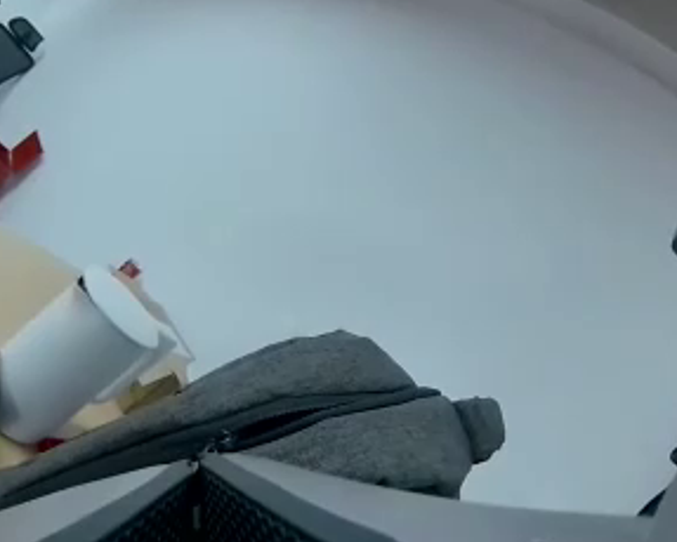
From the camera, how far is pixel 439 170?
101.1 centimetres

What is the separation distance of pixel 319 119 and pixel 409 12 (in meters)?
0.674

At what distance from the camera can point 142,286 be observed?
36.51 inches

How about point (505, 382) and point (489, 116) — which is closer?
point (505, 382)

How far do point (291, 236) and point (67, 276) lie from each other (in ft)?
2.027

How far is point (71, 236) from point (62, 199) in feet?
0.772

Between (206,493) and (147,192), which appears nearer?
(206,493)

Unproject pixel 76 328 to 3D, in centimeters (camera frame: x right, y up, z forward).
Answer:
(-27.2, -6.5, 30.4)

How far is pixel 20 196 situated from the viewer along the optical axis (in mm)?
1166

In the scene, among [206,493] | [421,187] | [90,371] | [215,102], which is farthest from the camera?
[215,102]

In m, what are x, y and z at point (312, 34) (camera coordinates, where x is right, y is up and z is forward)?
(-0.042, 0.954, 1.323)

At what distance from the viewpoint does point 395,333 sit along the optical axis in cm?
84.8

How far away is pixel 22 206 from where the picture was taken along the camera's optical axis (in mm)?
1138

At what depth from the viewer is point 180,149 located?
114.4 cm

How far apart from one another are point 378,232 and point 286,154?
1.267 ft

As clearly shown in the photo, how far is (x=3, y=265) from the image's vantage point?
18.92 inches

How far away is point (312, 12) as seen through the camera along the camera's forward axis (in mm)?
1390

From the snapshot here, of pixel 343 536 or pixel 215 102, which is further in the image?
pixel 215 102

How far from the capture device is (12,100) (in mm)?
1568

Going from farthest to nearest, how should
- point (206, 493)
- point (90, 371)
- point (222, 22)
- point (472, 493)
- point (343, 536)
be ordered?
point (222, 22) → point (472, 493) → point (90, 371) → point (206, 493) → point (343, 536)

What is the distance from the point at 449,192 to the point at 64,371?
95.6cm

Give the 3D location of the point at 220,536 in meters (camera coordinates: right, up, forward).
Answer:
(-0.029, -0.080, 0.088)

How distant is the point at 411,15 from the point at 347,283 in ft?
3.764
